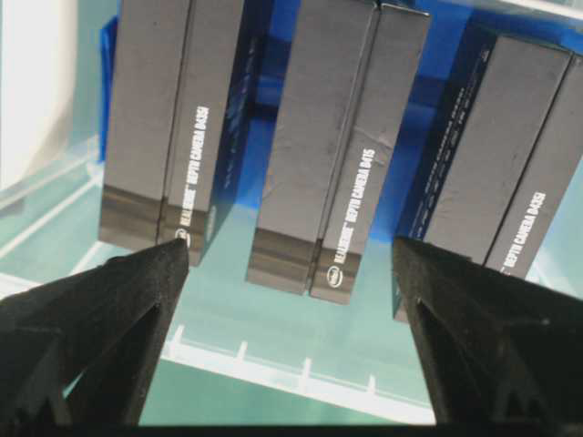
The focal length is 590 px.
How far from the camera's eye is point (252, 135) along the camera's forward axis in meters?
0.362

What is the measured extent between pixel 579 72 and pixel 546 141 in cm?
3.1

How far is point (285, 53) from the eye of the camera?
0.341 m

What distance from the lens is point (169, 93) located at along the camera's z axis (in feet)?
0.880

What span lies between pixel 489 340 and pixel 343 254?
19.1 centimetres

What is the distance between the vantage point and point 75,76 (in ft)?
1.013

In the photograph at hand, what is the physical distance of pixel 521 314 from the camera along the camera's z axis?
96 millimetres

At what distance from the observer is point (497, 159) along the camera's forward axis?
261 mm

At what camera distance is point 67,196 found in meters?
0.340

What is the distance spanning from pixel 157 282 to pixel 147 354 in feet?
0.054

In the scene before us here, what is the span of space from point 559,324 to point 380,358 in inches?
8.06

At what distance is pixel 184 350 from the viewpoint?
0.878 feet

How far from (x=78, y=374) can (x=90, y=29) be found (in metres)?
0.256

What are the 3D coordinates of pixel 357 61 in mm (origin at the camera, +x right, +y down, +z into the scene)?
(29, -70, 250)

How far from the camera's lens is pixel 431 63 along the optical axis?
33.6 centimetres

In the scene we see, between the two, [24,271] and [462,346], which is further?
[24,271]

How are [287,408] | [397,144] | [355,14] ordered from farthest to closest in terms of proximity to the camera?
[287,408] > [397,144] > [355,14]

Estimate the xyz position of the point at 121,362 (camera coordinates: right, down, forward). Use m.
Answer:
(-0.035, 0.029, 0.125)

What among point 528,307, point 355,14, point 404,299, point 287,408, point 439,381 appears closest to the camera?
point 528,307

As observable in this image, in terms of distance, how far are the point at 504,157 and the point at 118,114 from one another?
17.6cm

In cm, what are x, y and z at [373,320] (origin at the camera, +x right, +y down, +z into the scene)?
(4.5, 5.0, 31.7)

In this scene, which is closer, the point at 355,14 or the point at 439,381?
the point at 439,381
